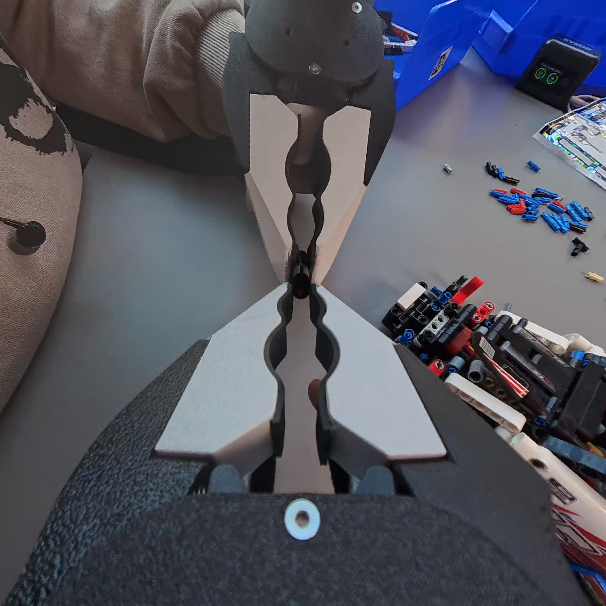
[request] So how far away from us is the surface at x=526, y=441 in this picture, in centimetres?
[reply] Maybe 13.5 centimetres.
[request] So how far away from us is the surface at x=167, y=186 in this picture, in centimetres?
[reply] Maybe 25.7 centimetres.
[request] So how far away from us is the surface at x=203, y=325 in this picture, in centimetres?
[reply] Maybe 19.6 centimetres.
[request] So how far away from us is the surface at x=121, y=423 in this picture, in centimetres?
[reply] Maybe 6.8 centimetres.
